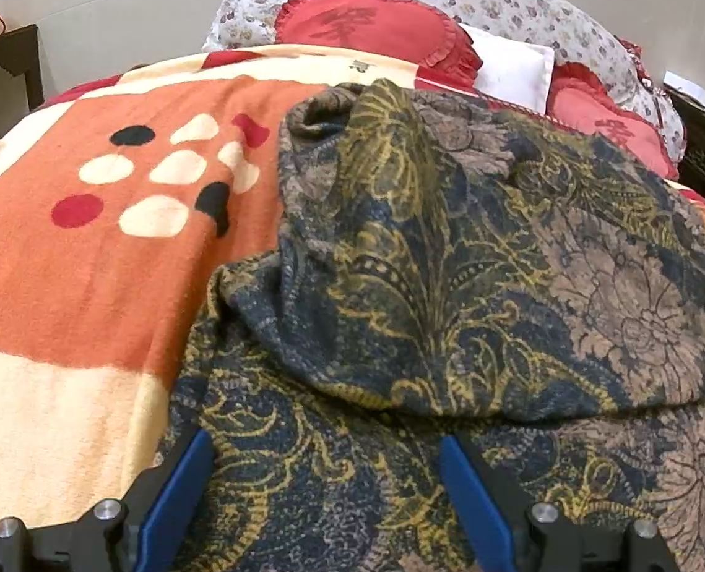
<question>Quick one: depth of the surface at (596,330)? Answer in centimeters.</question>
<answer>Estimated at 16.3 cm.</answer>
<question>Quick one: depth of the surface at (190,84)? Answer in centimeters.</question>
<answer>Estimated at 26.7 cm.</answer>
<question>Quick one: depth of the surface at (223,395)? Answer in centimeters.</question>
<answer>Estimated at 11.4 cm.</answer>
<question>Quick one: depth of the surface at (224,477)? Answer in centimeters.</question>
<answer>Estimated at 9.5 cm.</answer>
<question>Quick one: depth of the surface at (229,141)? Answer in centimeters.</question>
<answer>Estimated at 20.8 cm.</answer>
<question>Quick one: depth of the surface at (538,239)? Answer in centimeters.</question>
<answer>Estimated at 20.0 cm.</answer>
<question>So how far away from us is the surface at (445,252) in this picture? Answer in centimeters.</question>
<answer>17.3 cm from the camera.</answer>
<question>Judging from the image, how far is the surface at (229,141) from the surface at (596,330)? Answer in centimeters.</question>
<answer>I'd say 22.8 cm.</answer>
